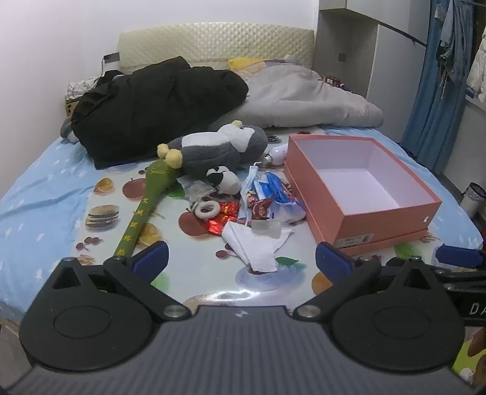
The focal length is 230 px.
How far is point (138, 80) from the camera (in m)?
0.733
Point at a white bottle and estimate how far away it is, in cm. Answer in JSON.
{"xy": [275, 156], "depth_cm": 68.2}
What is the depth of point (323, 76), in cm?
200.2
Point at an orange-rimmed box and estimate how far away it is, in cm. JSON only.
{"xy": [363, 202], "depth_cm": 57.1}
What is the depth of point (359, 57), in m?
1.715
